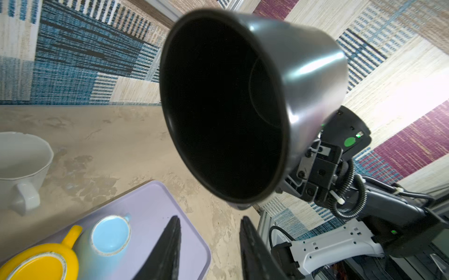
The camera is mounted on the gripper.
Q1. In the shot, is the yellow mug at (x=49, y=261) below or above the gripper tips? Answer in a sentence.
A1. The yellow mug at (x=49, y=261) appears below the gripper tips in the shot.

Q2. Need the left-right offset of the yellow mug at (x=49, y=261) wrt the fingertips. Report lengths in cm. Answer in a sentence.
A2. The lateral move that lines the hand up with the yellow mug at (x=49, y=261) is 20.7cm to the left.

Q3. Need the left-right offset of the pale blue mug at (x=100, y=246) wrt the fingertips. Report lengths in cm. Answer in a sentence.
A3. The lateral move that lines the hand up with the pale blue mug at (x=100, y=246) is 16.9cm to the left.

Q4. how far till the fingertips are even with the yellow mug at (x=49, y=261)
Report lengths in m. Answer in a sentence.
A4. Projected onto the approach axis, the distance from the fingertips to the yellow mug at (x=49, y=261) comes to 0.051m.

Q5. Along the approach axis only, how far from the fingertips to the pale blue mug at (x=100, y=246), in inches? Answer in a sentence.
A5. Measured along the approach axis, the fingertips are short of the pale blue mug at (x=100, y=246) by 3.2in.

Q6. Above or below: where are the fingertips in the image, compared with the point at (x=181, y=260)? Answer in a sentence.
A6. The fingertips appear above the point at (x=181, y=260) in the image.

